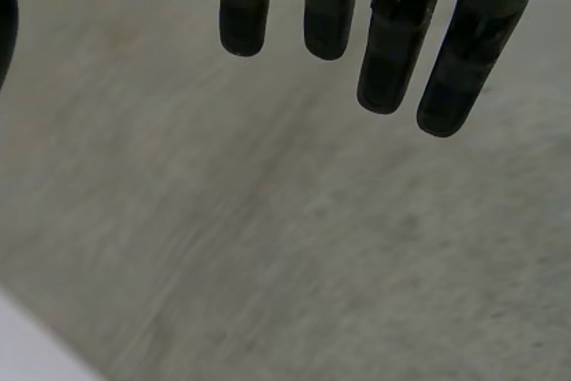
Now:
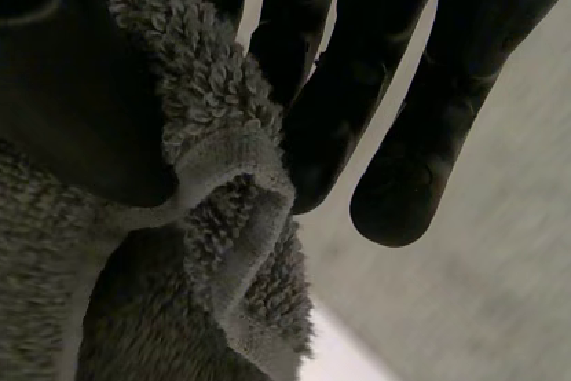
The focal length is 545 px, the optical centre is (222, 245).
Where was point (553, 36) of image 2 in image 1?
[429, 236]
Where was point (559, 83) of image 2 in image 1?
[441, 276]
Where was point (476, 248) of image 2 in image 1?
out of view
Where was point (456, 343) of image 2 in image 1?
out of view
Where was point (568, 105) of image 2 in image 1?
[453, 295]
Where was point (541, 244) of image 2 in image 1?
out of view
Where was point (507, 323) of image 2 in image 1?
out of view
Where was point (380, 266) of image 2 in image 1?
out of view
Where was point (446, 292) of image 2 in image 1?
out of view
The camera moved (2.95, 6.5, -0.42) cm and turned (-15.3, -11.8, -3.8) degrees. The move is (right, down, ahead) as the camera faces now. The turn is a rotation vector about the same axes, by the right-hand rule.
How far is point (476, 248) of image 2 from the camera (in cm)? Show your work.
In image 1: out of view, so can't triangulate
Depth by eye ≈ 61.3 cm
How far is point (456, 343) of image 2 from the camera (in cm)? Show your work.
In image 1: out of view, so can't triangulate
Depth by eye ≈ 64.3 cm
